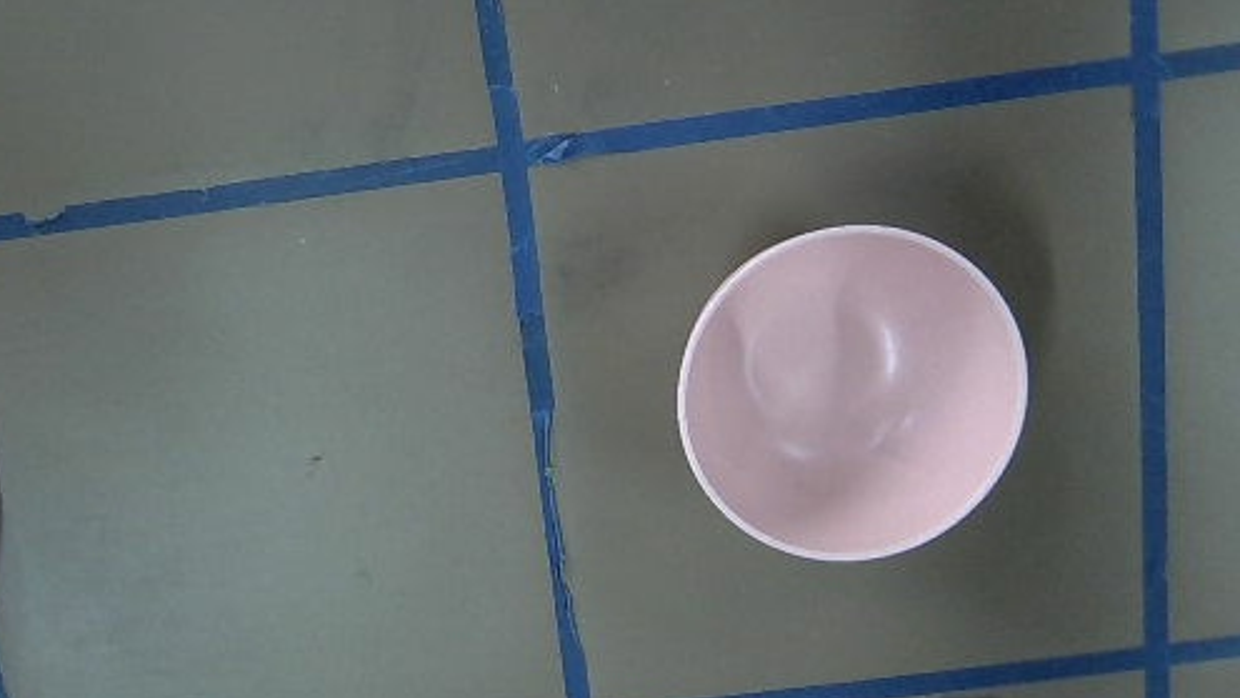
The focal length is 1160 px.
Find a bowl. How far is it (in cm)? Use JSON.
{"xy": [853, 374], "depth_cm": 44.6}
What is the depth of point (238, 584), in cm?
47.4
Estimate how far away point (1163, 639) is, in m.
0.471
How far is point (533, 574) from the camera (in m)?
0.471
